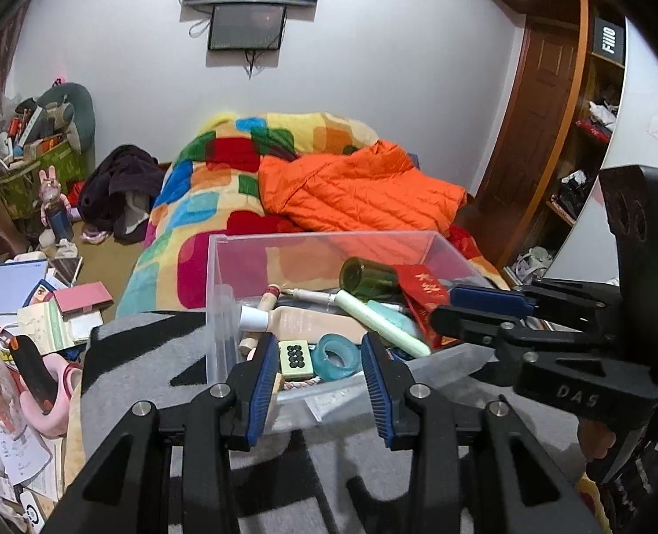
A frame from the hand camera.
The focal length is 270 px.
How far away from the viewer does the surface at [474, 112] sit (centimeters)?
173.4

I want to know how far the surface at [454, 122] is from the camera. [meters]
1.772

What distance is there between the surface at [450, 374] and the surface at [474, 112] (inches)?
91.7

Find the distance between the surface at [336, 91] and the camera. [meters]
1.439

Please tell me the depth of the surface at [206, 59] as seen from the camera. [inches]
42.0

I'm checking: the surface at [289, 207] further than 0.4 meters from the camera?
yep

